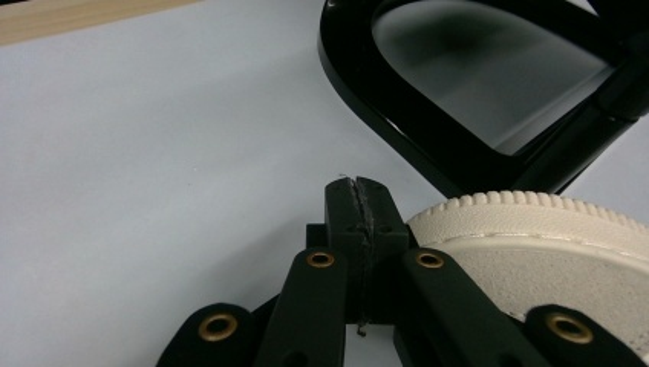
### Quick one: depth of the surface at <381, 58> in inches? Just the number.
8.8

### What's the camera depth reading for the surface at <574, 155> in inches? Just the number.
7.6

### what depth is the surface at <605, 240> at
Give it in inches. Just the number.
3.4

